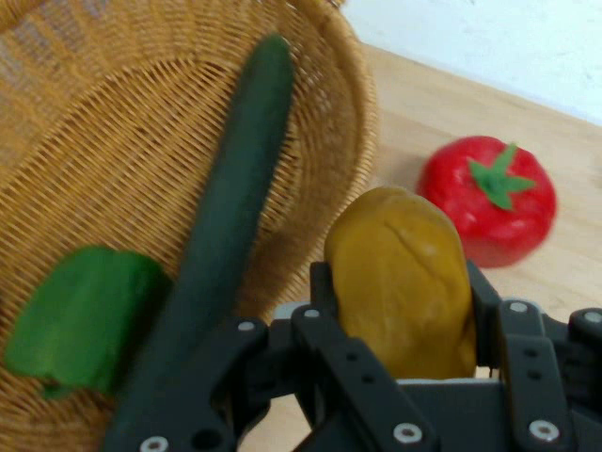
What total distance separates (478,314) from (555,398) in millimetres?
58

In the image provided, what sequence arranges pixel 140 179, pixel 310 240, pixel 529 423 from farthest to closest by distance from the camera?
pixel 140 179 → pixel 310 240 → pixel 529 423

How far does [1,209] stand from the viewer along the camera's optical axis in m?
0.38

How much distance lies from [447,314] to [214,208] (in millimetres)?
180

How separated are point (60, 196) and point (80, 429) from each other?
14.9cm

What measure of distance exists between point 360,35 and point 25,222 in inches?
10.47

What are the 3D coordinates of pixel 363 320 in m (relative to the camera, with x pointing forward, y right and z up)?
(0.160, 0.017, -0.027)

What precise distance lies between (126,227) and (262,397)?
255 millimetres

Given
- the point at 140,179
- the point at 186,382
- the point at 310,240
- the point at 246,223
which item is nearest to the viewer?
the point at 186,382

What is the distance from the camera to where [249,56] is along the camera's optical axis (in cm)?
37.9

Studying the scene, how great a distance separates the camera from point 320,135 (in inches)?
14.92

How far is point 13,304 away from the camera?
0.36 meters

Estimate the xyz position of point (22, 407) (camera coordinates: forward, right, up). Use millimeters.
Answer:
(339, -165, -107)

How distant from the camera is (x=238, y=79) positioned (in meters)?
0.38

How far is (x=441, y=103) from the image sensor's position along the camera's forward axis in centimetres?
39.7

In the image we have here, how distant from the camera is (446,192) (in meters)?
0.32

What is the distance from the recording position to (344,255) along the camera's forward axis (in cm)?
17.2

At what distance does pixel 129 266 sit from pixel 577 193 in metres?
0.28

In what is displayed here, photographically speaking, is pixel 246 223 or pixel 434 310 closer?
pixel 434 310

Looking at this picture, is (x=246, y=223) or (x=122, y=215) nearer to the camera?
(x=246, y=223)

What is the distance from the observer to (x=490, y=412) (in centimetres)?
10.8

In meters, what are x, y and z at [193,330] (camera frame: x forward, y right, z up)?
(0.274, -0.052, -0.051)

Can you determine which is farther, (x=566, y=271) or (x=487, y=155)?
(x=566, y=271)
